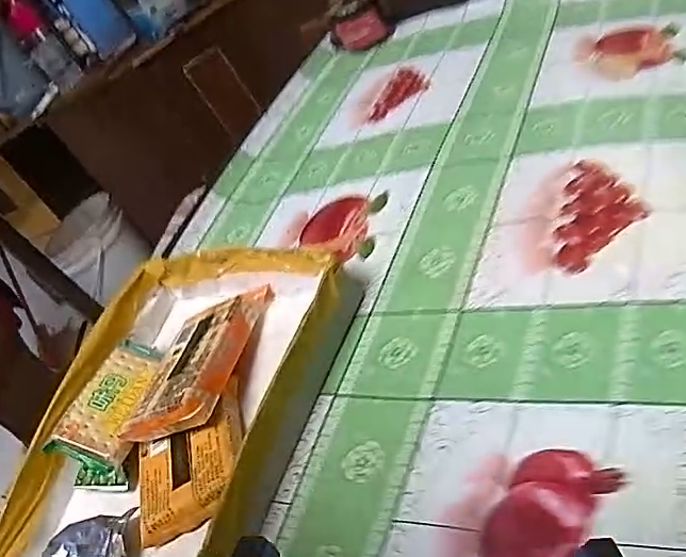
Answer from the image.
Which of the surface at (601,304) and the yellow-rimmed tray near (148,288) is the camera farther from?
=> The yellow-rimmed tray near (148,288).
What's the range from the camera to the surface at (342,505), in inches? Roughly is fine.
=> Approx. 12 inches.
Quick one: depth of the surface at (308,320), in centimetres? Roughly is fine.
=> Approx. 36 centimetres.
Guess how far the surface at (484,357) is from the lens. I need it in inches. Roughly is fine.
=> Approx. 13 inches.
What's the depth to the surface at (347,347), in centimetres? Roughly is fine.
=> Approx. 38 centimetres.
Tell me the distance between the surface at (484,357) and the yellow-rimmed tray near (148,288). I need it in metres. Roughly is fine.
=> Approx. 0.27 metres.
